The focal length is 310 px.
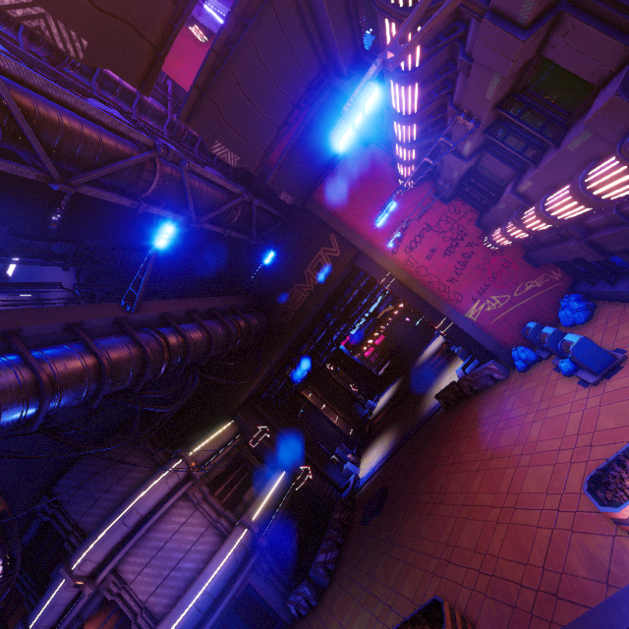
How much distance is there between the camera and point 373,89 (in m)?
3.37

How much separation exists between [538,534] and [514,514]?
3.23ft

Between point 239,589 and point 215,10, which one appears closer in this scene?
point 215,10

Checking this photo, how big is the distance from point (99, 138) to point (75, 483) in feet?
50.1

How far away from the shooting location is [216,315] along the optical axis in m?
15.0

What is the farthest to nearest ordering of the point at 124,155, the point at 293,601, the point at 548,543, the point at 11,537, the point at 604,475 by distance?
the point at 11,537 > the point at 293,601 > the point at 124,155 > the point at 548,543 > the point at 604,475

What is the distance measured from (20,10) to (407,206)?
13.4 meters

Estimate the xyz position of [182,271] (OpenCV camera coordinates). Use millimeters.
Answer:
(-9109, -2946, 21672)

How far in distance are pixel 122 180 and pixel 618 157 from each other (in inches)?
444

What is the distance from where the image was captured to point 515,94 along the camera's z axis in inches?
265

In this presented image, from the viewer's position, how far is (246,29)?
7086mm

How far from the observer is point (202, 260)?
21031 mm

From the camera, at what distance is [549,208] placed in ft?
24.7

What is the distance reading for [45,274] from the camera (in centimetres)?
2862

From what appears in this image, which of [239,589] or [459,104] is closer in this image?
[459,104]

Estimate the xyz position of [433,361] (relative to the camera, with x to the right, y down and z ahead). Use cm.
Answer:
(1047, 409, 2756)

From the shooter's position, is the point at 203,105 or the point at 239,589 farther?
the point at 239,589

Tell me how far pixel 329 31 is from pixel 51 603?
24.3 metres

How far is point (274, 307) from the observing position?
1931 centimetres

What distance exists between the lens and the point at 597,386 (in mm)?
9016

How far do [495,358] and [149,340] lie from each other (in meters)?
16.0

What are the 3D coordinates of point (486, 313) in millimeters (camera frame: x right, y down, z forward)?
(7811, -67, 14242)

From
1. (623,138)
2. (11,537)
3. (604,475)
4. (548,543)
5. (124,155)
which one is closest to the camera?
(623,138)
